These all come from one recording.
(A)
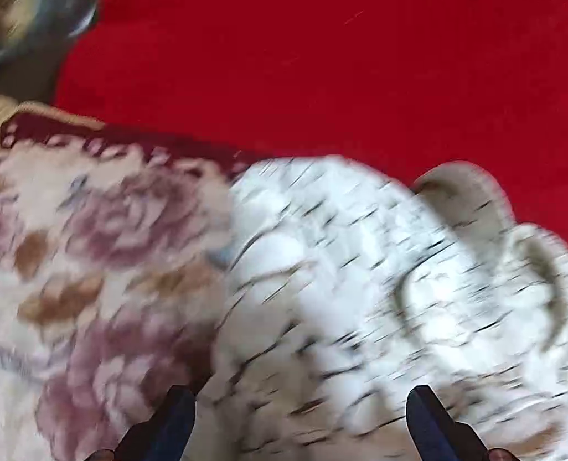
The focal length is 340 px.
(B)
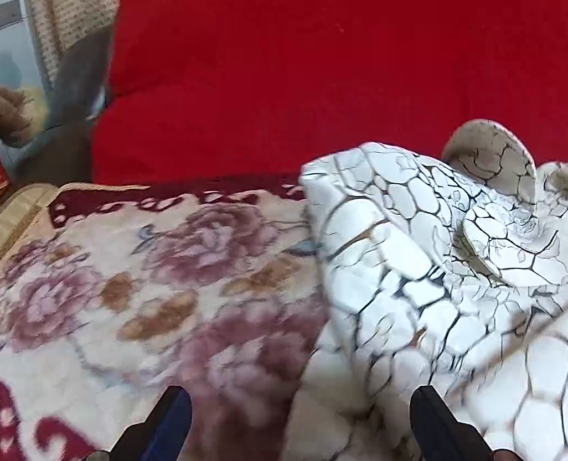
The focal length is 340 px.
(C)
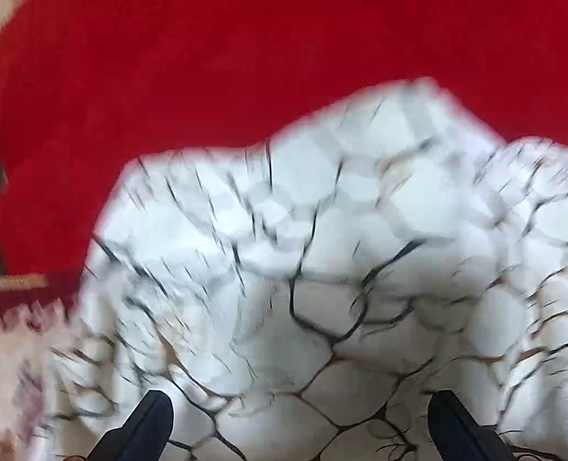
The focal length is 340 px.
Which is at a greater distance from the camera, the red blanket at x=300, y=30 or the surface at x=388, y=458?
the red blanket at x=300, y=30
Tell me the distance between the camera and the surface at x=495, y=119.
20.3 cm
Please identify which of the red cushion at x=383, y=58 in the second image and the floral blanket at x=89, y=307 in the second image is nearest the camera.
the floral blanket
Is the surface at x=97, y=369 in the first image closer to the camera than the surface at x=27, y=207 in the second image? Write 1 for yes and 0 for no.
1
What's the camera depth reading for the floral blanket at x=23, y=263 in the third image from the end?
22.1 cm
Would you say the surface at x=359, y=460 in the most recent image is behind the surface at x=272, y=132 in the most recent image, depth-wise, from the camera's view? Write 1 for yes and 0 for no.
0
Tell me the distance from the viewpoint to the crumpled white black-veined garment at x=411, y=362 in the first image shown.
19.8 cm
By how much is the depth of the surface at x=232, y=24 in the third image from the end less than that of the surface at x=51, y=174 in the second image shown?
14.7 cm
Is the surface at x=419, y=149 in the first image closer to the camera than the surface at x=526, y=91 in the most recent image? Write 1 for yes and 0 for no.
0
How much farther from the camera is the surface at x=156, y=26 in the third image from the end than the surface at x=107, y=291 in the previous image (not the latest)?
14.7 cm
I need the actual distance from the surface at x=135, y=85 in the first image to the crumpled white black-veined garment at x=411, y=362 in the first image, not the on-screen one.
47.7 cm
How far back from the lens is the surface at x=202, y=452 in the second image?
14.8 cm
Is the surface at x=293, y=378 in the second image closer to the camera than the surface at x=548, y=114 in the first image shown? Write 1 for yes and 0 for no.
1
